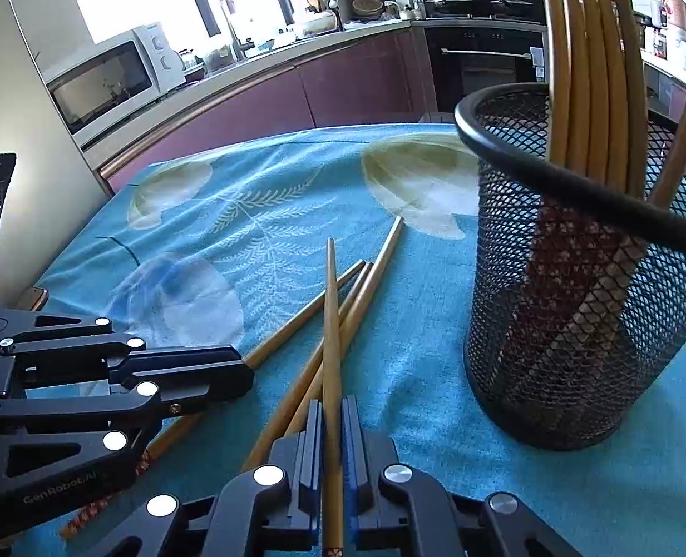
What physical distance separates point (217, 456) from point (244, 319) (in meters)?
0.075

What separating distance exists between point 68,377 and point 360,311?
13.8cm

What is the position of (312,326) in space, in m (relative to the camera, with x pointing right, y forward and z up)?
(-0.015, 0.161, -0.023)

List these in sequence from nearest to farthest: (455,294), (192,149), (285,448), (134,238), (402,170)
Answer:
(285,448) < (455,294) < (402,170) < (134,238) < (192,149)

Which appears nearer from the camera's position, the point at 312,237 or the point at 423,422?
the point at 423,422

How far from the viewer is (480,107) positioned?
80 millimetres

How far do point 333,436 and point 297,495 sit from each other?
0.036 m

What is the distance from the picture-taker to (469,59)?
1754mm

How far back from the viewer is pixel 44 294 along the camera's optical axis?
265 mm

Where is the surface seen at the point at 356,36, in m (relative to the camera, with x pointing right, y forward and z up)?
(0.072, 1.245, 1.089)

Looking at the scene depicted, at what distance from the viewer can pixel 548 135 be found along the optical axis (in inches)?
3.46

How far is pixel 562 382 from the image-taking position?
0.268ft

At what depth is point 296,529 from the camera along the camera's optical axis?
0.059m

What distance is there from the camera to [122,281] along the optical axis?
241 mm

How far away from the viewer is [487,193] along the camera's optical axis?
8.5cm

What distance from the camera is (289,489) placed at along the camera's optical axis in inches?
2.76

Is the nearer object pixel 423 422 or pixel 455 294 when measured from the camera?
pixel 423 422

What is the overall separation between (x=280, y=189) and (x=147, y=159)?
0.516 meters

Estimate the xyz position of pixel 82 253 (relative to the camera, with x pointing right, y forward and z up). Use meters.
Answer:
(-0.299, 0.311, 0.041)

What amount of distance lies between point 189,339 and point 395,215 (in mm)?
143

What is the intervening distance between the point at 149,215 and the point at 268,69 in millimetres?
764

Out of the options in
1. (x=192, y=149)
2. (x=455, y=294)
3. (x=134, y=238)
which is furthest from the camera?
(x=192, y=149)

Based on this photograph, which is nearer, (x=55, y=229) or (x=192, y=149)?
(x=55, y=229)
